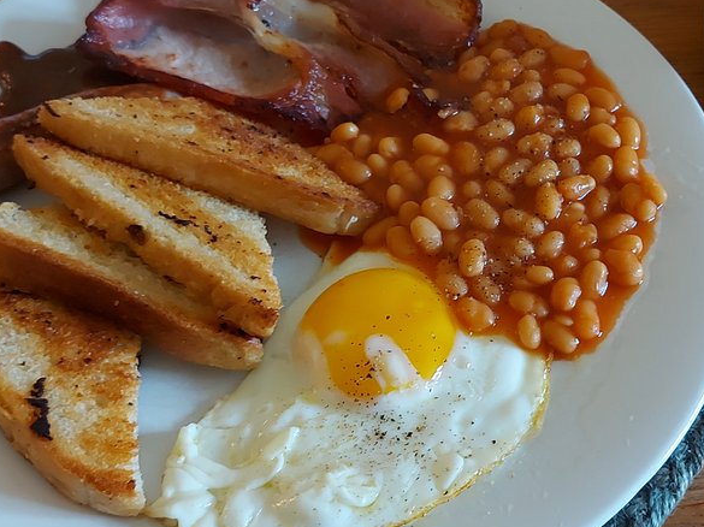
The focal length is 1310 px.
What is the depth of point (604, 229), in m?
0.41
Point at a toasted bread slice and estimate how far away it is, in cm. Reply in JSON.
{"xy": [213, 157], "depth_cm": 41.4}
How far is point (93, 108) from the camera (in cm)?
42.1
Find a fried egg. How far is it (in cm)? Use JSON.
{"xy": [350, 419], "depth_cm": 36.9}
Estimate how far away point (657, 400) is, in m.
0.37
